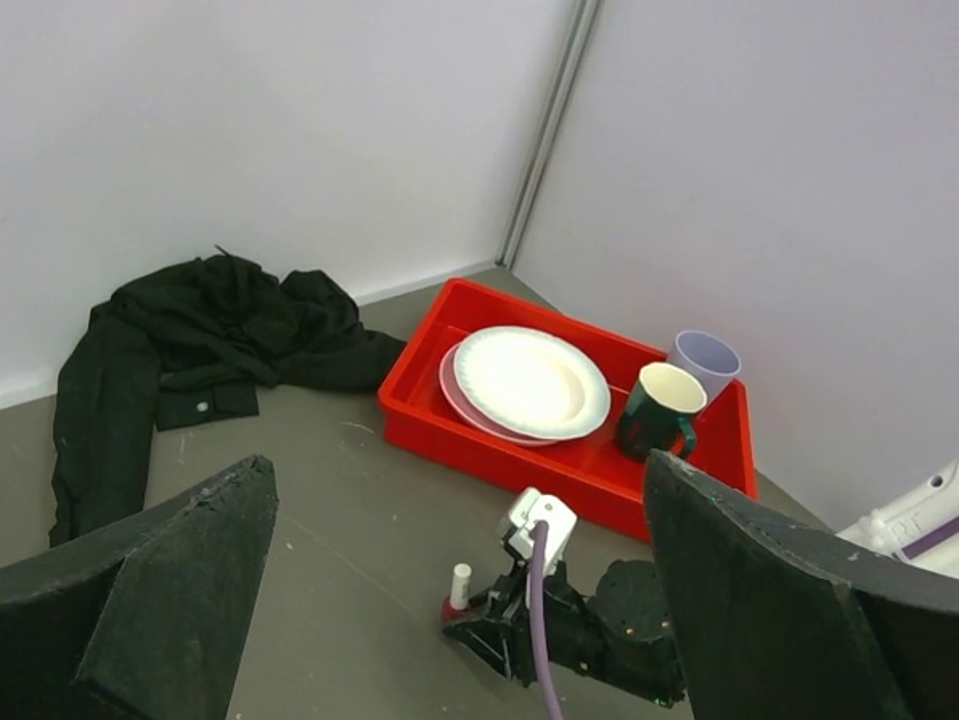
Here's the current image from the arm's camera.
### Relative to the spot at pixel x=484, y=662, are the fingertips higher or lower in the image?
In the image, the fingertips appear higher than the spot at pixel x=484, y=662.

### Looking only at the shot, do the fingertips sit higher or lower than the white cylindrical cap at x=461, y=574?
In the shot, the fingertips appear higher than the white cylindrical cap at x=461, y=574.

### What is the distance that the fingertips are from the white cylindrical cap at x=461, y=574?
My estimate: 420mm.

